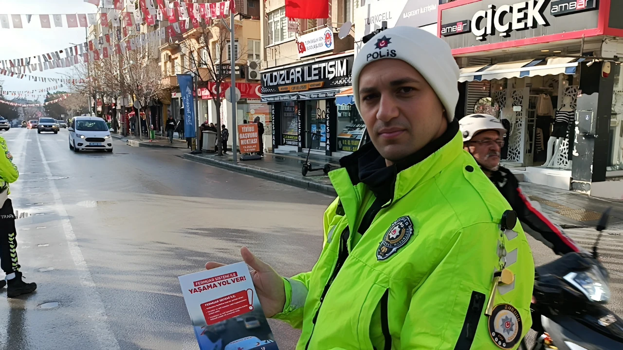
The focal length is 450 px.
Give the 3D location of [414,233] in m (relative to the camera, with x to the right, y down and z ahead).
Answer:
(0.26, 0.15, 1.14)

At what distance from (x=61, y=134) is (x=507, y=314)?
53.0 meters

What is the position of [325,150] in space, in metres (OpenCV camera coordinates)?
(0.60, -1.06, 19.27)

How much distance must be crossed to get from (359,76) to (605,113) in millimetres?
10259

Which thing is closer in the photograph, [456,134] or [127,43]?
[456,134]

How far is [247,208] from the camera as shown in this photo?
29.4 ft

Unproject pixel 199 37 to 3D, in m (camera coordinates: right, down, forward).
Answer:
(-7.97, -9.77, 31.88)

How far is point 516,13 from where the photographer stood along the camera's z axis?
1029 centimetres

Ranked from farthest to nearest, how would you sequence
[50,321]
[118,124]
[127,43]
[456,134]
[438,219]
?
[118,124] → [127,43] → [50,321] → [456,134] → [438,219]

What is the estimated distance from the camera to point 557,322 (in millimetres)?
2098

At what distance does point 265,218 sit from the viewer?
26.3ft

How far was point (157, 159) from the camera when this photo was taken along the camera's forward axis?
19.5 m

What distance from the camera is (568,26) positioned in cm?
941

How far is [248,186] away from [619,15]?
29.9ft

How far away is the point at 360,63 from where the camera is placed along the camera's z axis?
1.38 m

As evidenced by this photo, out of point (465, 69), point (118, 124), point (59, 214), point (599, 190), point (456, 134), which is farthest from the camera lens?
point (118, 124)

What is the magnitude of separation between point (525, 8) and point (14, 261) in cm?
1067

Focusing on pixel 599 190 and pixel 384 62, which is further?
pixel 599 190

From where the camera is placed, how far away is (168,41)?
36438mm

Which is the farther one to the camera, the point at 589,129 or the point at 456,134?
the point at 589,129

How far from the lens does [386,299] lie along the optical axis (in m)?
1.13

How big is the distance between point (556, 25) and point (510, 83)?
348 cm

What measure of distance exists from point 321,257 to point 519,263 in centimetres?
63
